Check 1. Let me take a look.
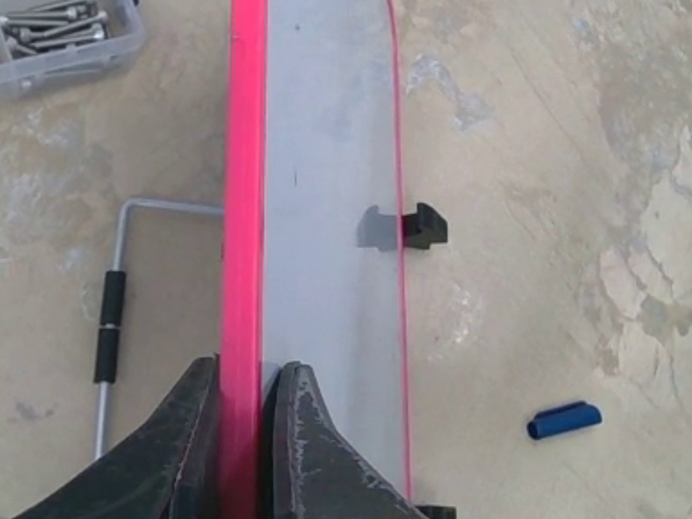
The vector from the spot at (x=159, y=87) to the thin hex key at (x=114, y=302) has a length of 121mm.
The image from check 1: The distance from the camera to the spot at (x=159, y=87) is 408mm.
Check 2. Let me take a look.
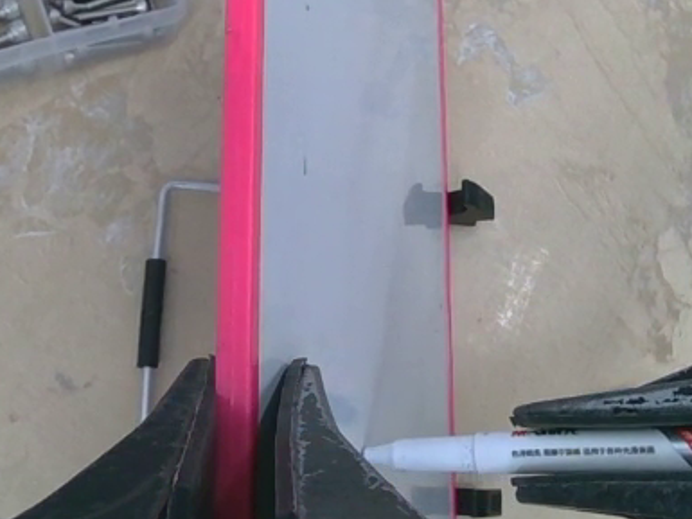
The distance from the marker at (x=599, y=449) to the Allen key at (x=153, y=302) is 247mm.
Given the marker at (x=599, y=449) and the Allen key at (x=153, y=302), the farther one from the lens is the Allen key.
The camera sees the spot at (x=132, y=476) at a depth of 89mm.
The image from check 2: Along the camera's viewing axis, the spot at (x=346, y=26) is 204mm out.
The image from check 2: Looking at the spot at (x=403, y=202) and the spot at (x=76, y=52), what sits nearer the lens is the spot at (x=403, y=202).
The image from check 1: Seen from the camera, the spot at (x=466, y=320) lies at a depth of 434mm.
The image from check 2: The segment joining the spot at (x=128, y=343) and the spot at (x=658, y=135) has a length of 328mm.
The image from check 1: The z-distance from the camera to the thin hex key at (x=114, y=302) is 368mm.
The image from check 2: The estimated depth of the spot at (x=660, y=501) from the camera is 166mm.
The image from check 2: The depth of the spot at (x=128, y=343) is 368mm.
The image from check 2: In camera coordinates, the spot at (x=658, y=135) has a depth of 469mm.
